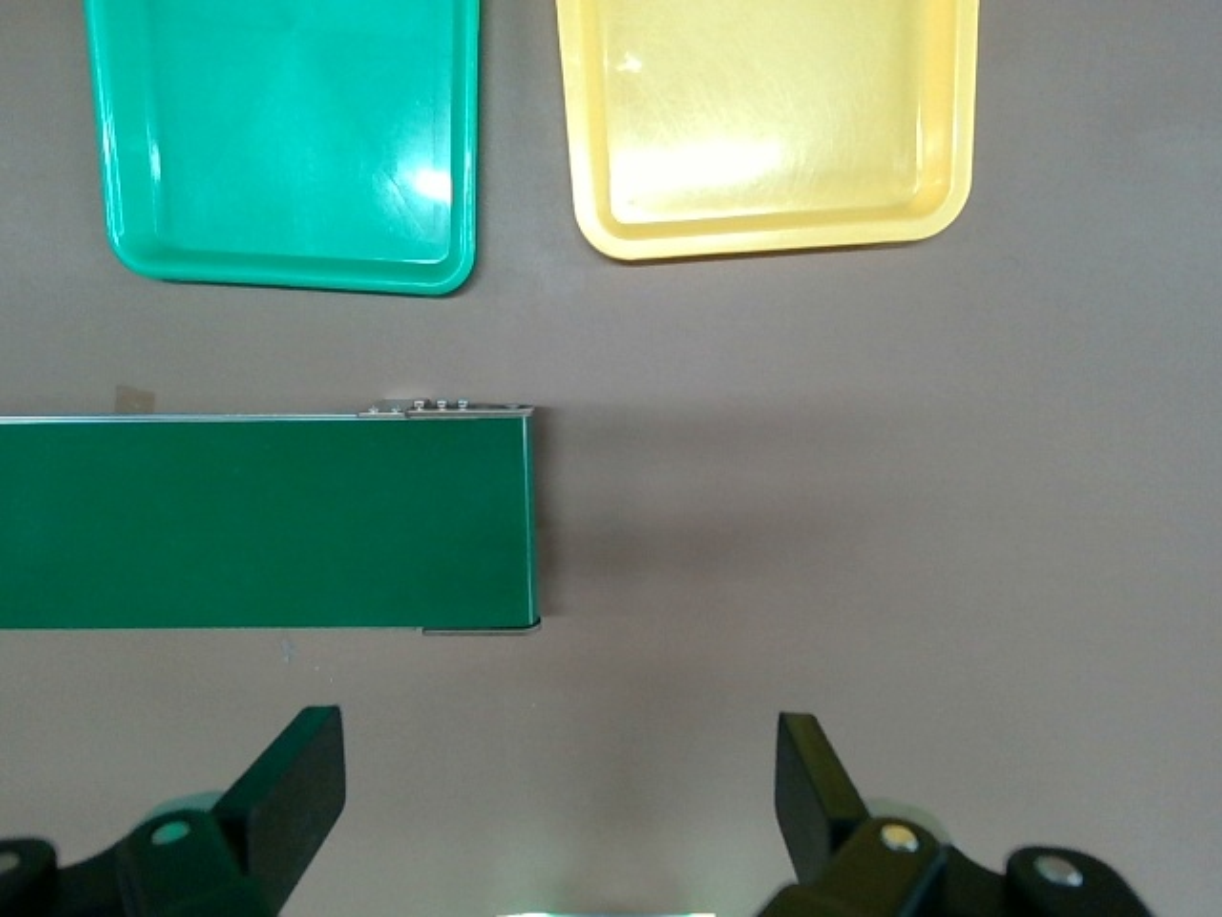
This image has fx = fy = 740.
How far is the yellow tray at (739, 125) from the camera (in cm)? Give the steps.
Physical size ≈ 26.5 cm
Edges: (568, 129), (972, 129)
Apparent size = 972 - 568 = 404 px
Distance from the camera = focal length * physical size / apparent size = 740 * 26.5 / 404 = 48.5 cm
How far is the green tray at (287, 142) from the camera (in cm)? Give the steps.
Physical size ≈ 25.1 cm
Edges: (100, 148), (474, 148)
Apparent size = 474 - 100 = 374 px
Distance from the camera = focal length * physical size / apparent size = 740 * 25.1 / 374 = 49.7 cm
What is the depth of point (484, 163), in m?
0.510
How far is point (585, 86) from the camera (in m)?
0.481
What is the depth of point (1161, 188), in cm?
50.9
